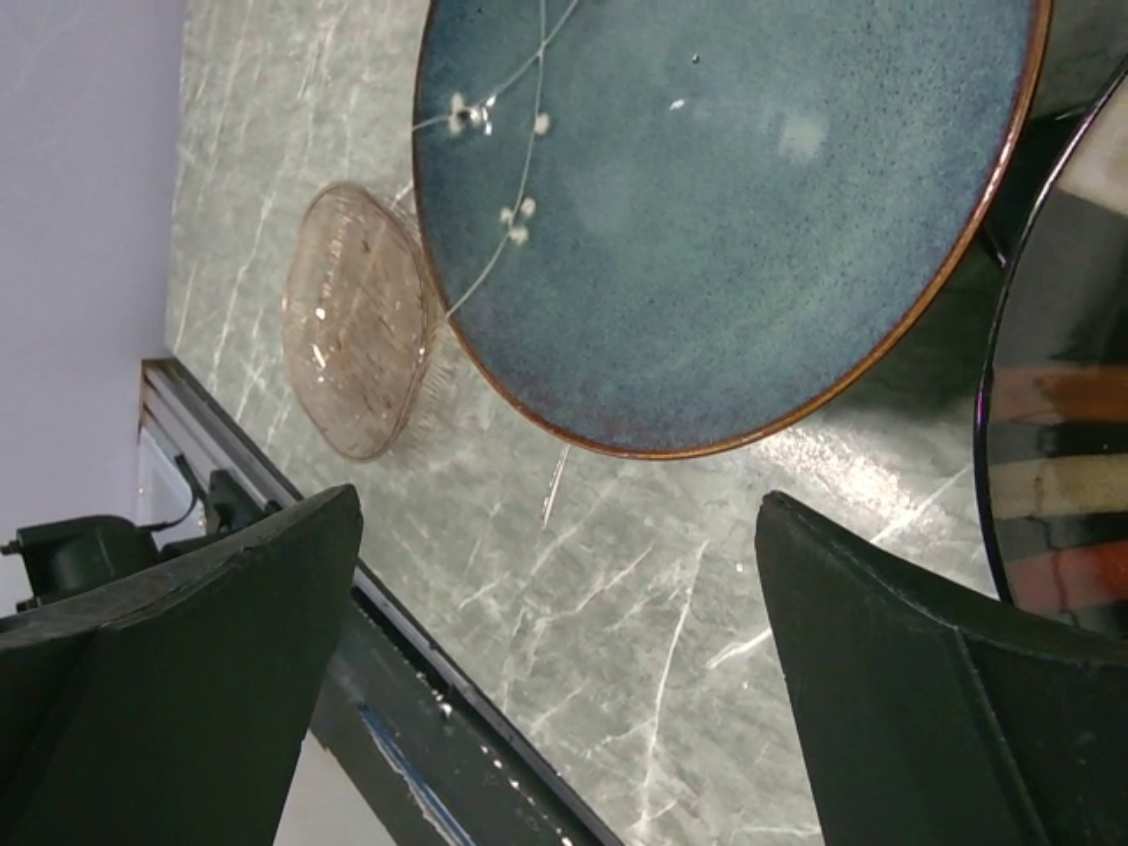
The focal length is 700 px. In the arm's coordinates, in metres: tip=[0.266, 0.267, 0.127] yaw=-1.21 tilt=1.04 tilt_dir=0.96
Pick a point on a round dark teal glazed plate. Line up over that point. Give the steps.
Round dark teal glazed plate: pixel (695, 207)
Spot straight below the gripper: (802, 453)
Error right in the image ≈ -0.019 m
Error up in the image ≈ 0.079 m
Image right, in the arm's axes = (cos(yaw), sin(yaw)) = (cos(-1.21), sin(-1.21)) = (0.353, -0.936)
Image up, in the arm's axes = (-sin(yaw), cos(yaw)) = (0.936, 0.353)
Move = error right × image right + error up × image up = -0.019 × (0.353, -0.936) + 0.079 × (0.936, 0.353) = (0.067, 0.046) m
Goal = tip + move = (0.266, 0.267) + (0.067, 0.046) = (0.333, 0.313) m
Distance to move = √(0.067² + 0.046²) = 0.081 m
Lined up before moving (within 0.02 m)? 0.081 ≥ 0.02, so no
